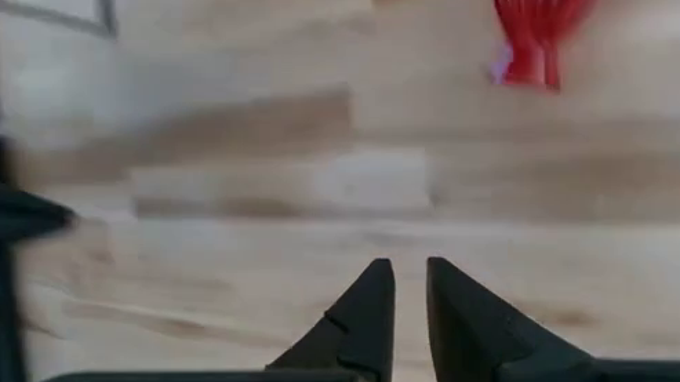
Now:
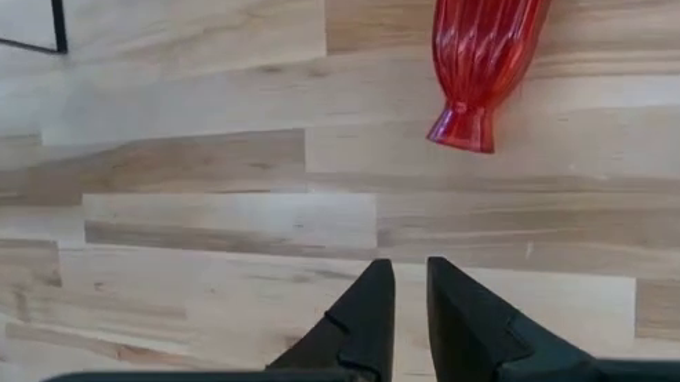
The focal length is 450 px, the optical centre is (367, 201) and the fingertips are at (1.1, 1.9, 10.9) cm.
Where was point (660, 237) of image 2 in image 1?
out of view
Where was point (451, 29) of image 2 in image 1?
out of view
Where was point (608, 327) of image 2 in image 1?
out of view
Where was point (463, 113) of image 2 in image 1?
[525, 52]
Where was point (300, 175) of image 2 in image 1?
[345, 134]
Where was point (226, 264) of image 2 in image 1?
[272, 232]
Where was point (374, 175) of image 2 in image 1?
[426, 128]
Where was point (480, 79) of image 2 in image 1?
[545, 14]
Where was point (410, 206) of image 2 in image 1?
[466, 159]
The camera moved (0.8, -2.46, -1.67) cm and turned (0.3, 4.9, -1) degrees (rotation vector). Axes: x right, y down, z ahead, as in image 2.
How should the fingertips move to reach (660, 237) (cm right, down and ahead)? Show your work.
In image 1: out of view, so can't triangulate
Estimated depth: about 22.4 cm
Right of the camera: about 14.7 cm
Down from the camera: about 1.9 cm
Offset = (right, down, depth) - fingertips = (14.7, 1.9, 22.4) - (1.1, 1.9, 10.9) = (13.6, 0.0, 11.5) cm
Would the fingertips close on that exact spot? no
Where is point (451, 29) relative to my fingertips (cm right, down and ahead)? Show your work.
In image 1: out of view, so can't triangulate
Estimated depth: about 21.3 cm
Right of the camera = (x - centre x) * depth / focal length = (451 - 367) * 21.3 / 450 = 4.0 cm
Down from the camera = (y - centre y) * depth / focal length = (29 - 201) * 21.3 / 450 = -8.1 cm
Offset = (right, down, depth) - fingertips = (4.0, -8.1, 21.3) - (1.1, 1.9, 10.9) = (2.9, -10.0, 10.4) cm
Would the fingertips close on that exact spot? no
